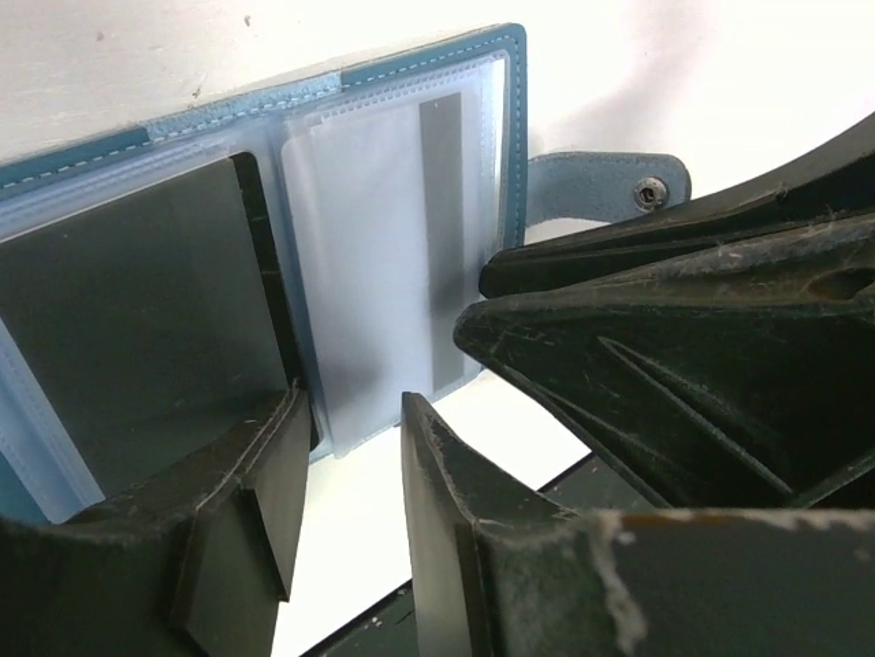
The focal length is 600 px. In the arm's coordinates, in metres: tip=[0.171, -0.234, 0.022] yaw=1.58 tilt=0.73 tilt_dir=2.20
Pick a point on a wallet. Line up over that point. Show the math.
Wallet: pixel (73, 301)
Spot straight below the gripper: (329, 384)
Gap right in the image ≈ -0.055 m
Gap up in the image ≈ 0.039 m
Image right, in the arm's axes = (cos(yaw), sin(yaw)) = (cos(1.58), sin(1.58)) = (-0.009, 1.000)
Image up, in the arm's axes = (-sin(yaw), cos(yaw)) = (-1.000, -0.009)
Move = gap right × image right + gap up × image up = -0.055 × (-0.009, 1.000) + 0.039 × (-1.000, -0.009) = (-0.039, -0.055) m
Target = tip + move = (0.171, -0.234) + (-0.039, -0.055) = (0.132, -0.289) m
Length of the move = √((-0.039)² + (-0.055)²) = 0.067 m
Already lined up (within 0.02 m)? 0.067 ≥ 0.02, so no
